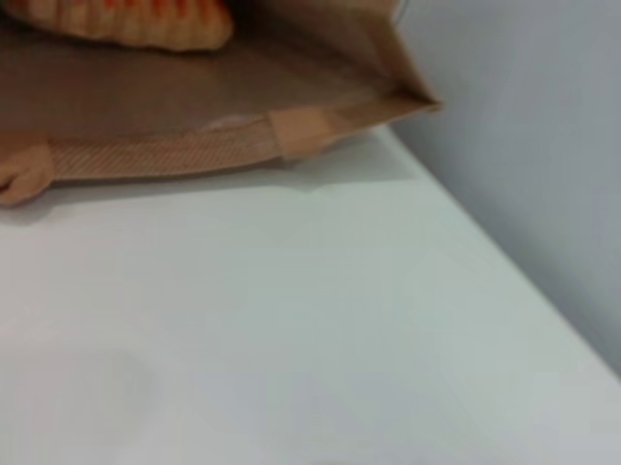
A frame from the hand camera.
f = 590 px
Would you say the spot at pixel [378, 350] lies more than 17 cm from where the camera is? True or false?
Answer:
True.
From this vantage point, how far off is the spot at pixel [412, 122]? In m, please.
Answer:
That's 0.577 m.
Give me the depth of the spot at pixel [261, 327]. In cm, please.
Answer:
About 30.8 cm from the camera.
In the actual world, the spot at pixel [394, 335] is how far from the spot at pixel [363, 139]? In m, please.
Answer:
The distance is about 0.216 m.
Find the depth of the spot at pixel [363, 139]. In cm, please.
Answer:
It's roughly 50.3 cm from the lens.
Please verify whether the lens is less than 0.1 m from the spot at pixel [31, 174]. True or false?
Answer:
False.
